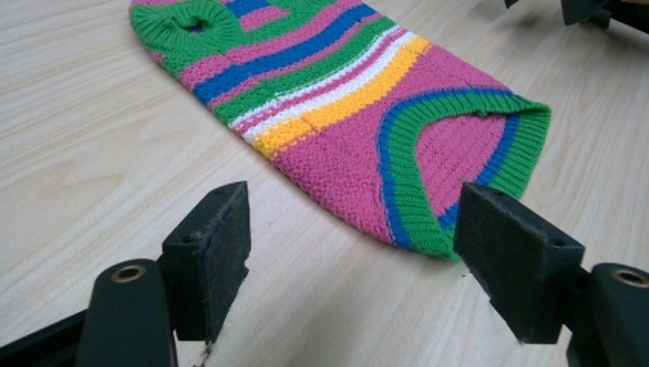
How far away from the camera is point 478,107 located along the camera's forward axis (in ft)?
0.69

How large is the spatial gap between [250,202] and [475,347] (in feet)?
0.37

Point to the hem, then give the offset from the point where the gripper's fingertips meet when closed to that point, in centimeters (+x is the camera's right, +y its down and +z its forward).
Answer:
(473, 164), offset (7.5, -1.8, 7.4)

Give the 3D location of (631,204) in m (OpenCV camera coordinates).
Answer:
(0.181, 0.012, 0.194)

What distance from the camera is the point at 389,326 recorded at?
13.2 cm

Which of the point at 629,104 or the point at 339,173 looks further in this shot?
the point at 629,104

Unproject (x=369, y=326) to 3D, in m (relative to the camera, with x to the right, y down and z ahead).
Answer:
(0.018, 0.056, 0.131)

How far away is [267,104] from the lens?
0.18m

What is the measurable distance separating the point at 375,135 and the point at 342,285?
0.278ft

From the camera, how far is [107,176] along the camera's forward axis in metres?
0.15

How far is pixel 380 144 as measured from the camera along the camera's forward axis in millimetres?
179

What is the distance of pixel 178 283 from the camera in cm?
6.8

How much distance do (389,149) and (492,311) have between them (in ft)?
0.29

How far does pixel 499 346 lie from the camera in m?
0.13

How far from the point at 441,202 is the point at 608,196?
0.11m

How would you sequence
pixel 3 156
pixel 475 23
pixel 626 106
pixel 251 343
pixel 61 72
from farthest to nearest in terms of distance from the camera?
pixel 475 23, pixel 626 106, pixel 61 72, pixel 3 156, pixel 251 343

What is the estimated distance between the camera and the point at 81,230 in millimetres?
133

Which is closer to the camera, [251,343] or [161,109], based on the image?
[251,343]
